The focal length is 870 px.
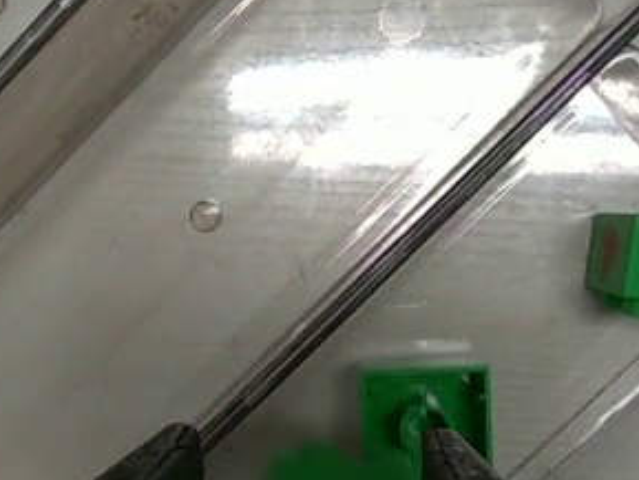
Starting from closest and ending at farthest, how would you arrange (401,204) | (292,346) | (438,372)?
(292,346), (438,372), (401,204)

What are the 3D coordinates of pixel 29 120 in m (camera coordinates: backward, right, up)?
(-0.220, -0.071, 0.029)

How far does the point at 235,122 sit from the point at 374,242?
4.8 cm

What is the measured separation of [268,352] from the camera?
23.4cm

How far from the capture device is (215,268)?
234 mm

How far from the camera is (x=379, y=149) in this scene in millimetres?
232

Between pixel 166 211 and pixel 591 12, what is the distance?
122 mm

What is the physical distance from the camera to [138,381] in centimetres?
23.6

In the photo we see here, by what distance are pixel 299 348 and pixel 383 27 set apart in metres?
0.10

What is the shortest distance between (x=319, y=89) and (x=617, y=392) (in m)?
0.11

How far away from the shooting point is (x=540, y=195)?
23.0 cm

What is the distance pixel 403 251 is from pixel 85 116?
103 mm

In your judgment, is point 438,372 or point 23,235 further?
point 23,235

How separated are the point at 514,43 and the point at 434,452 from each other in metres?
0.13

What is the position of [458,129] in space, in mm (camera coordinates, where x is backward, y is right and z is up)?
(-231, 36, 28)

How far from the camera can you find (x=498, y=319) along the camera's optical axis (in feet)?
0.76

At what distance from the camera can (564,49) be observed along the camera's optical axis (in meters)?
0.23

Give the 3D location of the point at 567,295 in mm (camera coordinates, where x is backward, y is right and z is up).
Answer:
(-230, 66, -15)

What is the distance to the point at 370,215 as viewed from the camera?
232 millimetres

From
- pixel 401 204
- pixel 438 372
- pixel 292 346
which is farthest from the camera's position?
pixel 401 204

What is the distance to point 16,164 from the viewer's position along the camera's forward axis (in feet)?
0.76

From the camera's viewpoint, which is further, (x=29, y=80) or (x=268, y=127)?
(x=268, y=127)
